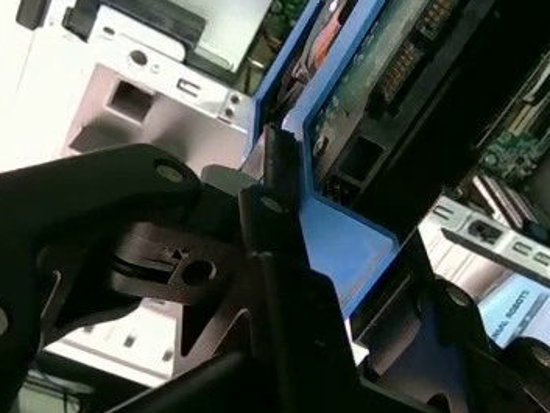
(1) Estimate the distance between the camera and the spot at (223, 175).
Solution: 0.131 m
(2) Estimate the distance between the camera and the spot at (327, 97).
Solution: 0.160 m
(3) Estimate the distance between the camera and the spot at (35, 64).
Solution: 0.468 m
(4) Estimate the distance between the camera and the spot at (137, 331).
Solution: 0.584 m
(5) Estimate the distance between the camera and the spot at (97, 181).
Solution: 0.098 m
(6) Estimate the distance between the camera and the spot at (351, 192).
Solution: 0.141 m
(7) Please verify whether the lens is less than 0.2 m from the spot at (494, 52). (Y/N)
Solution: Y
